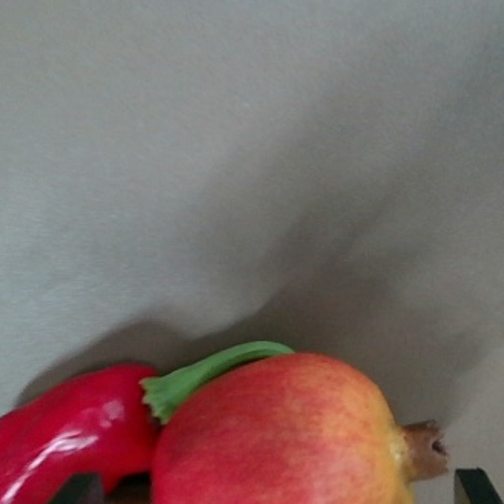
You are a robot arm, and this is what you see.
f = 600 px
- Does nudging the chili at (x=25, y=469) on its left side, as the camera sees it, move it closer or farther, relative to the pomegranate at (x=283, y=484)?
- Closer
- Swiping on a touchscreen showing this image from the pomegranate at (x=283, y=484) straight over to the chili at (x=25, y=469), would the swipe go right or left?
- Left
